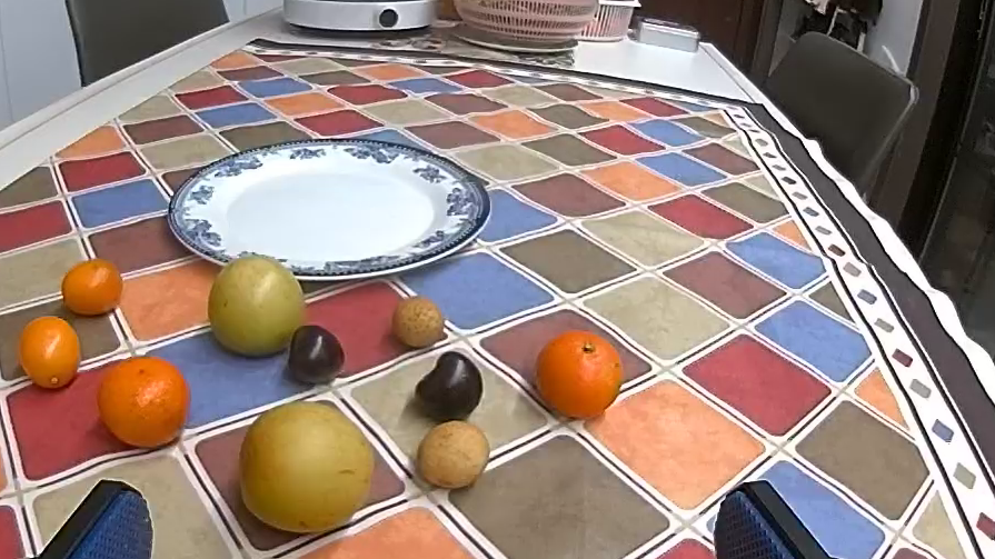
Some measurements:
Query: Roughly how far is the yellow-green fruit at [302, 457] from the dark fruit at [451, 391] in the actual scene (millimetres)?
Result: About 85 millimetres.
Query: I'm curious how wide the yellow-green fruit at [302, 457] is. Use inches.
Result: About 1.8 inches.
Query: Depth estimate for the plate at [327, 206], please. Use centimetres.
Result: About 47.4 centimetres.
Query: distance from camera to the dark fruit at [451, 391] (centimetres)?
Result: About 29.1 centimetres.
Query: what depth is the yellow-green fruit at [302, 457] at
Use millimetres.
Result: About 224 millimetres.
